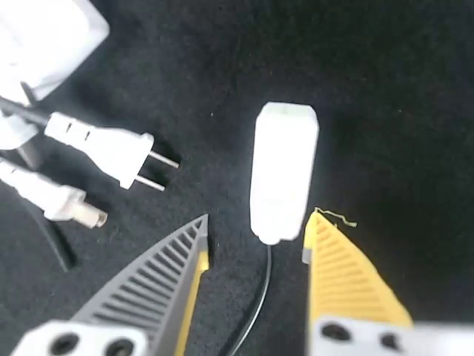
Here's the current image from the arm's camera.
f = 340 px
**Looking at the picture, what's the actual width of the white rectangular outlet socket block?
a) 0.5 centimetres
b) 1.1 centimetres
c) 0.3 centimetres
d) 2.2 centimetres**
d

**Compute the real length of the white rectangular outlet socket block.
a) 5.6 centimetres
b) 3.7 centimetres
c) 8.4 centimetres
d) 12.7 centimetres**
a

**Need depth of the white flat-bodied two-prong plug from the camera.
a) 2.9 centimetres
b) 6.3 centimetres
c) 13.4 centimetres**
c

